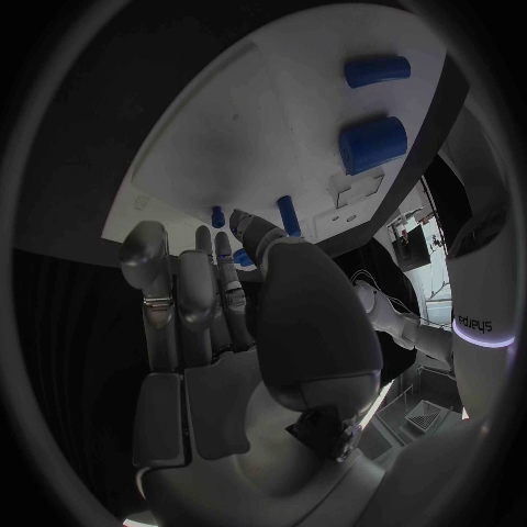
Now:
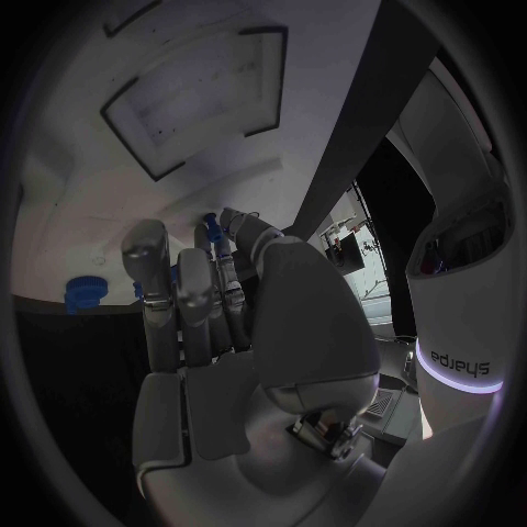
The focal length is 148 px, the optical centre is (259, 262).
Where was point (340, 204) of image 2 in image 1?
[408, 197]
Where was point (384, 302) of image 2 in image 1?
[448, 307]
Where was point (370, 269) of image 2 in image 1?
[438, 267]
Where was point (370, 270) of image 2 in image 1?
[438, 268]
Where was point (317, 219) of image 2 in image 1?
[386, 216]
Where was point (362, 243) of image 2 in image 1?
[431, 236]
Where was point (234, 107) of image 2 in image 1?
[365, 189]
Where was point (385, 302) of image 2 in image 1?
[449, 307]
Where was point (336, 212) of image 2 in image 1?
[404, 204]
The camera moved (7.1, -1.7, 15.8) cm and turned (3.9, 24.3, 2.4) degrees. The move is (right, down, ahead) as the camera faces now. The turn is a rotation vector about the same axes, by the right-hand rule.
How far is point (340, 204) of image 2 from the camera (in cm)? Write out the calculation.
Same point in image 1: (408, 197)
Lens distortion: too large to triangulate
Estimated depth ≈ 152.4 cm
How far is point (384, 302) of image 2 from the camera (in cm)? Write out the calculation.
Same point in image 1: (448, 307)
Lens distortion: too large to triangulate
Estimated depth ≈ 294.9 cm
